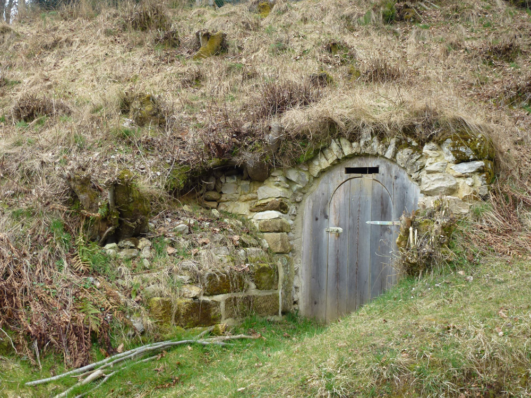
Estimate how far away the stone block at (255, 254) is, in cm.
485.5
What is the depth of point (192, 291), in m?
4.141
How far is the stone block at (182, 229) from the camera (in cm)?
474.2
